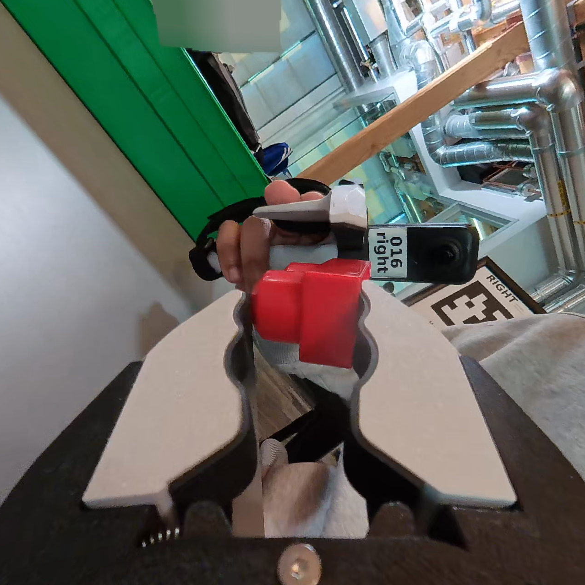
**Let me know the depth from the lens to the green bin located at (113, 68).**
34.3 centimeters.

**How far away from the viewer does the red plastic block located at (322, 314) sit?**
12.5 centimeters.

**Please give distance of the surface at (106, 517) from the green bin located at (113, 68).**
38.7 centimeters.

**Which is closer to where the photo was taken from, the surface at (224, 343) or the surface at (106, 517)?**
The surface at (106, 517).

